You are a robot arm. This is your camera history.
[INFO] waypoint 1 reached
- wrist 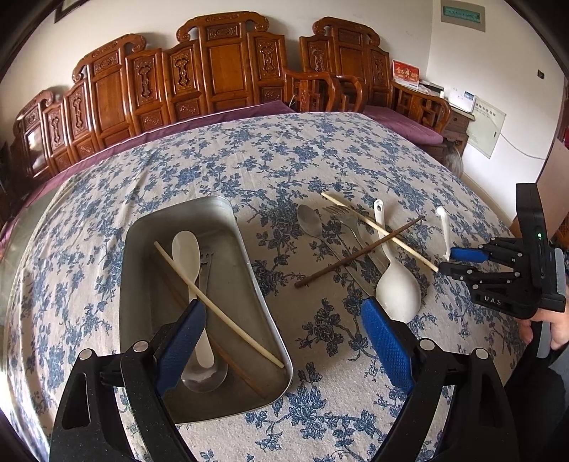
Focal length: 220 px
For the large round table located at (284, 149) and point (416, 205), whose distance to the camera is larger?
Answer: The large round table located at (284, 149).
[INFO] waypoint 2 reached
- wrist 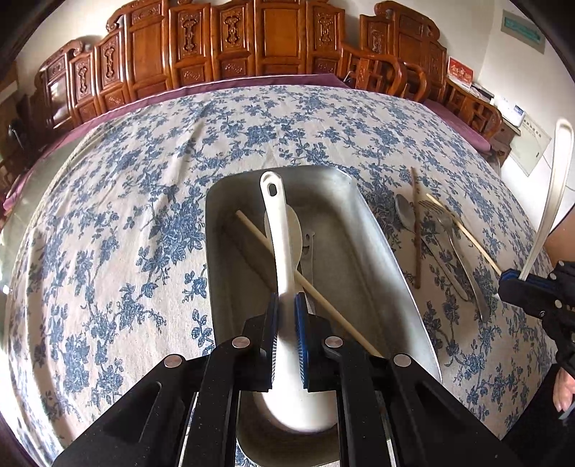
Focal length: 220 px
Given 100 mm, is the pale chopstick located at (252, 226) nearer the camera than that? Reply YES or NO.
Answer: NO.
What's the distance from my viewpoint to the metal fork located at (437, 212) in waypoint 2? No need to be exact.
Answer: About 243 mm.
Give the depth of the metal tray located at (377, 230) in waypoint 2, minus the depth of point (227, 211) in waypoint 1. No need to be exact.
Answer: -80 mm.
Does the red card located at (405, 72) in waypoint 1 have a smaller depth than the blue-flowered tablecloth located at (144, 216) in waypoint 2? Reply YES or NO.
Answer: NO.
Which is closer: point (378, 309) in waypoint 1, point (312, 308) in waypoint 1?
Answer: Point (378, 309) in waypoint 1.
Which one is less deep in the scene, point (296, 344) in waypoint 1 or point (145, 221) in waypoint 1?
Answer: Point (296, 344) in waypoint 1.
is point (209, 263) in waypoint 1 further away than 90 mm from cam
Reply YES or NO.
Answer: YES.
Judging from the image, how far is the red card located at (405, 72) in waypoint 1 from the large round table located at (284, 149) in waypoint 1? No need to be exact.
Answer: About 1611 mm.
